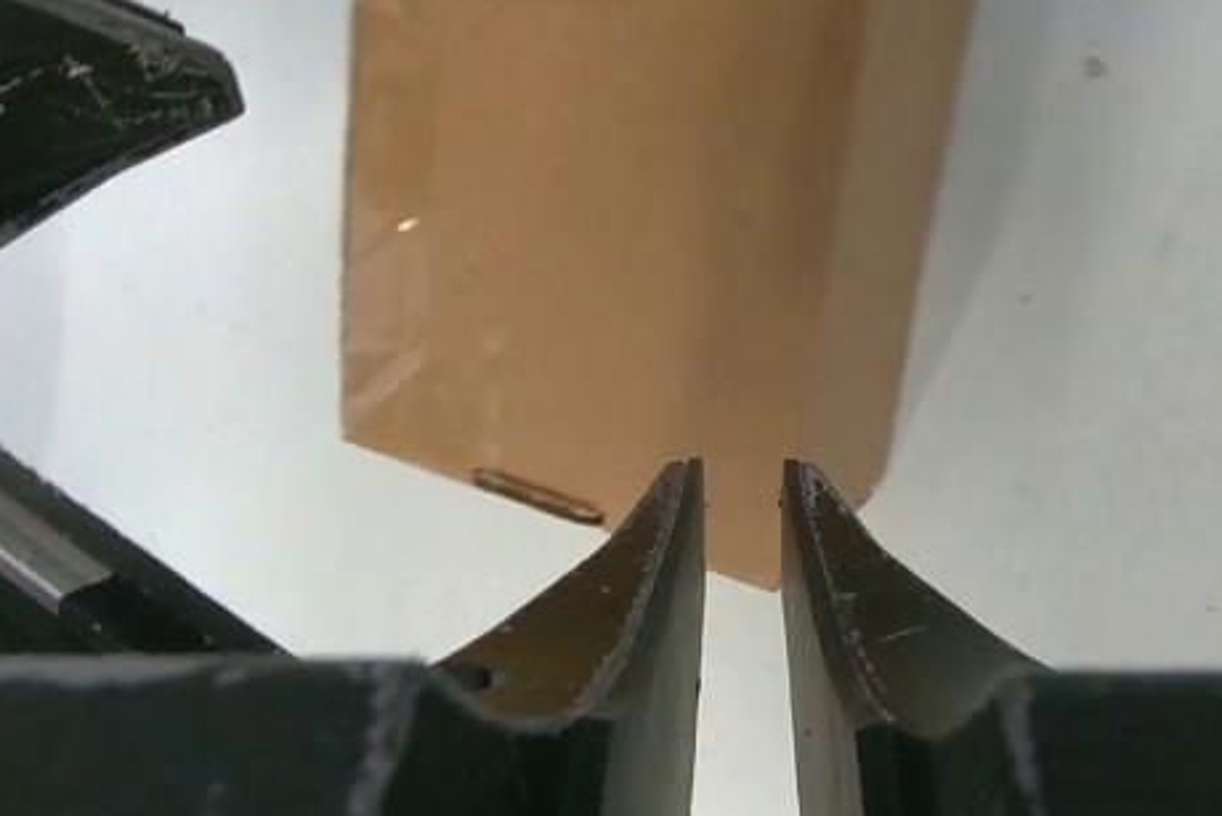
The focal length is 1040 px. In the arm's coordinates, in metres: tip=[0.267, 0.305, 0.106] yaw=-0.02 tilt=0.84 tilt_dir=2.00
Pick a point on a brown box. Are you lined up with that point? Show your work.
Brown box: at (646, 131)
Where the gripper would land if lowered straight down: (871, 414)
Error right in the picture ≈ -0.028 m
Error up in the picture ≈ 0.051 m
Picture right, in the arm's axes = (cos(yaw), sin(yaw)) = (cos(-0.02), sin(-0.02)) = (1.000, -0.020)
Picture up, in the arm's axes = (-sin(yaw), cos(yaw)) = (0.020, 1.000)
Move = error right × picture right + error up × picture up = -0.028 × (1.000, -0.020) + 0.051 × (0.020, 1.000) = (-0.027, 0.052) m
Target = tip + move = (0.267, 0.305) + (-0.027, 0.052) = (0.240, 0.357) m
Distance to move = √((-0.027)² + 0.052²) = 0.059 m
Lined up (within 0.02 m)? 0.059 ≥ 0.02, so no
